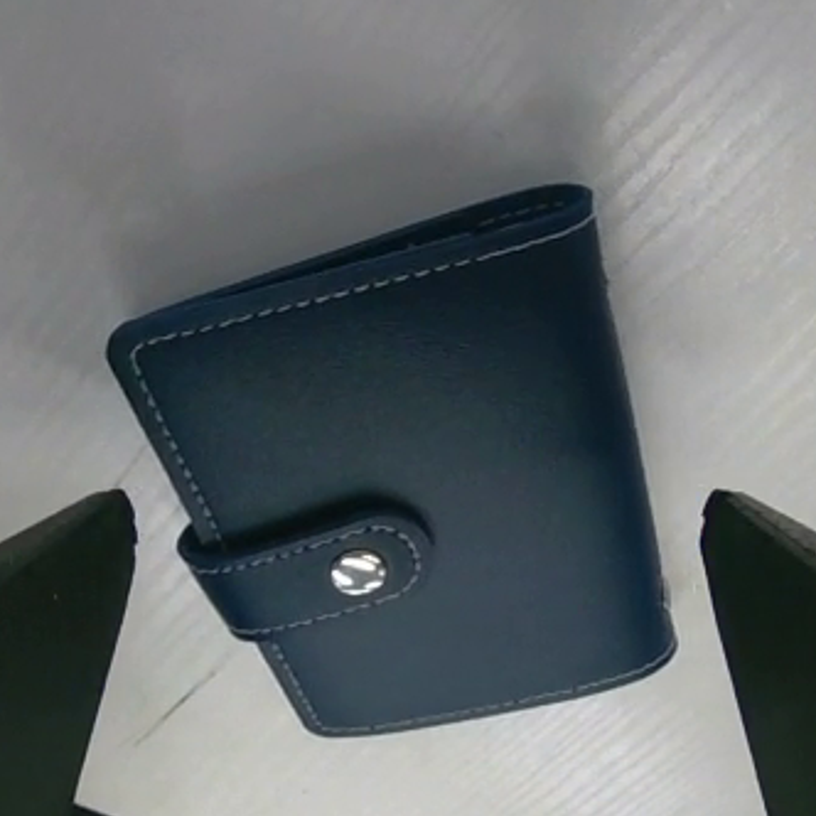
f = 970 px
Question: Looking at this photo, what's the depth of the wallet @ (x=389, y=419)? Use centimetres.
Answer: ~16.0 cm

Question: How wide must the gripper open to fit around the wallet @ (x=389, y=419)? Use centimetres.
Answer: ~8.2 cm

